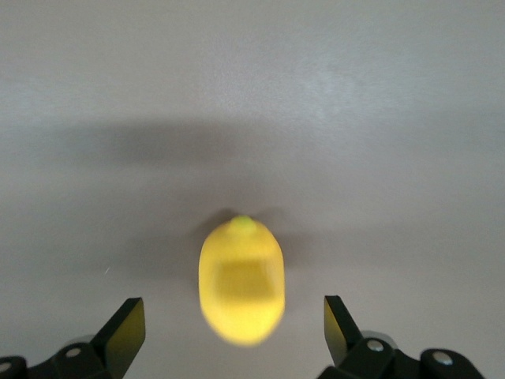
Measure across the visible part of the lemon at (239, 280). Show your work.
Actual span ≈ 5.7 cm
Endpoints: (199, 280), (284, 280)
Span in the image = 284 - 199 = 85 px
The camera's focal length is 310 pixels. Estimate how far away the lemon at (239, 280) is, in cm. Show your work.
Distance = focal length · actual span / span in the image = 310 · 5.7 / 85 = 20.8 cm
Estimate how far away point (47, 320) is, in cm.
25.6
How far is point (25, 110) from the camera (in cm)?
21.5
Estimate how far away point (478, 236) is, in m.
0.242
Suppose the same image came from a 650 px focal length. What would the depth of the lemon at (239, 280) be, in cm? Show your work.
Distance = focal length · actual span / span in the image = 650 · 5.7 / 85 = 43.6 cm
